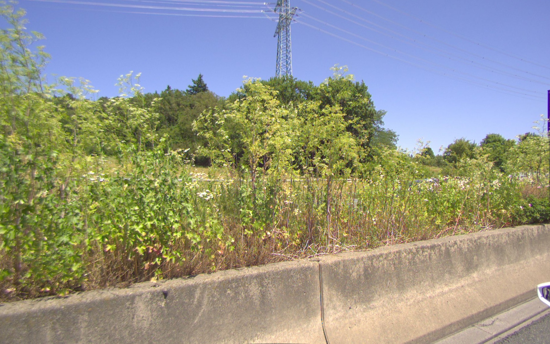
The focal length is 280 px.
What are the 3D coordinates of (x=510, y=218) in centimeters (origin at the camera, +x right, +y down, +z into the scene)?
(351, 63, 424)

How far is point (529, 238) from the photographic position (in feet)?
13.9

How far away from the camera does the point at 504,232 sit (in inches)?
152

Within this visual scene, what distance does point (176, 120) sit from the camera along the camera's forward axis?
74482mm

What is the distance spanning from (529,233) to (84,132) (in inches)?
229

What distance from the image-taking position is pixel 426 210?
14.3 feet

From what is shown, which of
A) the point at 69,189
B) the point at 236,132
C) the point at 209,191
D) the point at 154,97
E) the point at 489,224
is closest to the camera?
the point at 69,189

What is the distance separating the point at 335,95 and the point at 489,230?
2.95 metres

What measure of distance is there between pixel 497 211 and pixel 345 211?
2468 mm

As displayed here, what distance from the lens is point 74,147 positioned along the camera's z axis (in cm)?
214

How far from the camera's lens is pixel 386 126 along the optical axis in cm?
7188

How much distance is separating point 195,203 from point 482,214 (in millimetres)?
4205

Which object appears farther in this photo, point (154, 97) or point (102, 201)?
point (154, 97)

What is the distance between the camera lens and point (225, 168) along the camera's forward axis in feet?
10.9

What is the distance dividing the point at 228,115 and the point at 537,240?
5102 mm

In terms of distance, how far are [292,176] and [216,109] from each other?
1.08 m

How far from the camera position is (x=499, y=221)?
4.25 m

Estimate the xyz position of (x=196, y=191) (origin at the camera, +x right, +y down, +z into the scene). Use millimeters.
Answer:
(-799, 164, 2804)

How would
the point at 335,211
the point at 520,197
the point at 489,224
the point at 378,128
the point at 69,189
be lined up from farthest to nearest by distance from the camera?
the point at 378,128, the point at 520,197, the point at 489,224, the point at 335,211, the point at 69,189

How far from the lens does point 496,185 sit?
180 inches

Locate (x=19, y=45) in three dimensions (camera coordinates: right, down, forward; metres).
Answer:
(-1.69, -0.81, 1.84)

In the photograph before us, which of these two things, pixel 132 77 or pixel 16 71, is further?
pixel 132 77

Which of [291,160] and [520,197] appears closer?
[291,160]
